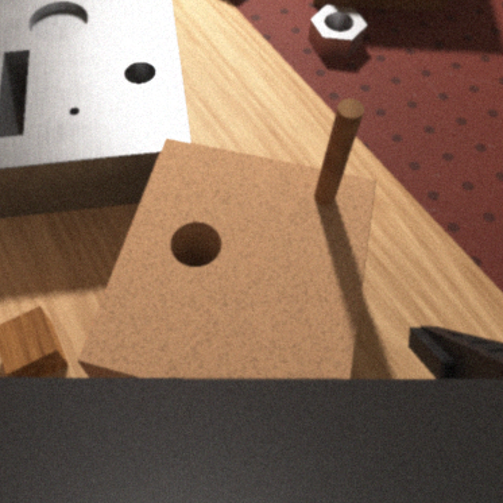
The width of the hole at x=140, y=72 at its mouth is 2.2 centimetres.
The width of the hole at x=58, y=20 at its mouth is 4.4 centimetres.
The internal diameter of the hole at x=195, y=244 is 2.5 centimetres.
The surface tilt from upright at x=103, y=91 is 90°.
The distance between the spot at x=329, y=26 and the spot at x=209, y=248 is 26.1 centimetres.
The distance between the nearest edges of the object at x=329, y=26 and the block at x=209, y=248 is 17.4 centimetres.
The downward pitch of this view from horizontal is 62°.
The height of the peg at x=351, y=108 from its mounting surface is 6.7 centimetres.
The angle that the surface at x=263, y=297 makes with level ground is 0°.
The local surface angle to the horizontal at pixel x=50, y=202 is 90°.
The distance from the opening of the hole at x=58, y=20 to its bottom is 0.7 centimetres.
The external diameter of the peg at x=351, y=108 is 1.1 centimetres.
